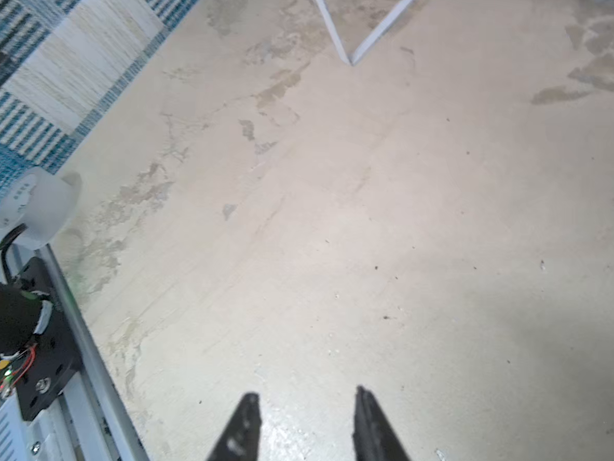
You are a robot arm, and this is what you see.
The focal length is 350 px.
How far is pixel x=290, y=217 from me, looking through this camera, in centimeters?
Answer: 30.6cm
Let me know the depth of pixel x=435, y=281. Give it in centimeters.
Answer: 23.0cm
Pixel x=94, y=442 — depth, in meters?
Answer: 0.305m
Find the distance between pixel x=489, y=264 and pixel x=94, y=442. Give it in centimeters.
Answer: 34.0cm
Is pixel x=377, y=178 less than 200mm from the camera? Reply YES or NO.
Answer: NO
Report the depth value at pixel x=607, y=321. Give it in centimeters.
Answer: 18.4cm
